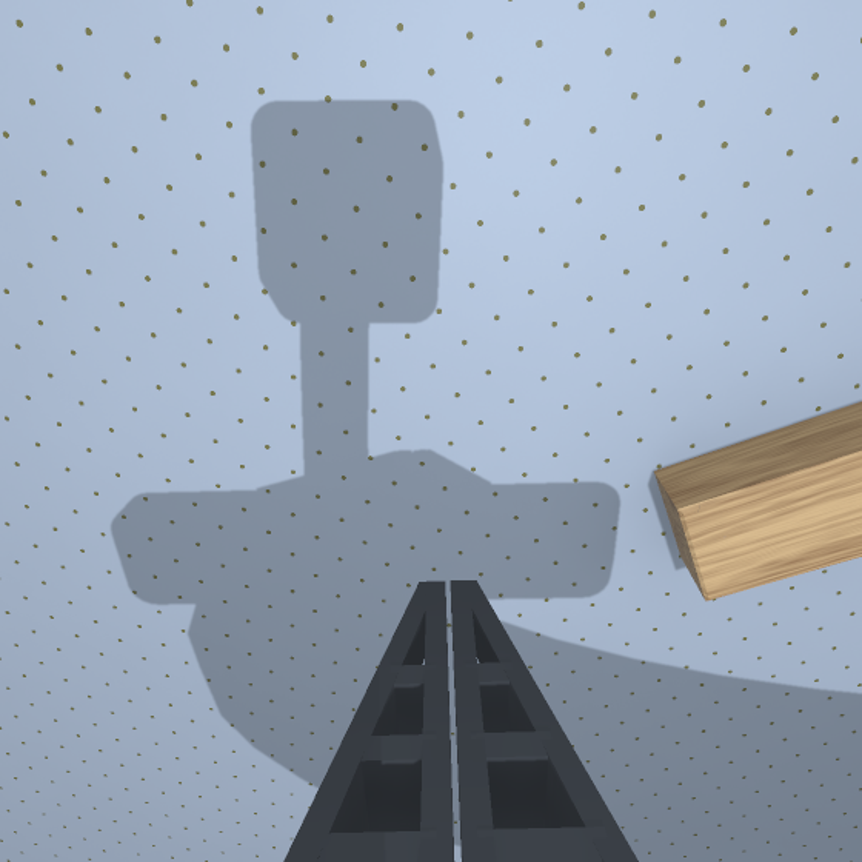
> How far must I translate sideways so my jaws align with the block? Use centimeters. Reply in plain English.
Best guess: 9.1 cm right.
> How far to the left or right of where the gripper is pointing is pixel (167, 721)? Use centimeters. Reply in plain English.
About 11.4 cm left.
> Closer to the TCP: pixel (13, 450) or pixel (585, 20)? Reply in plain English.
Pixel (585, 20) is the closer one.
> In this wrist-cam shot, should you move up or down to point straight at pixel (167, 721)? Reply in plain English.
It's down.
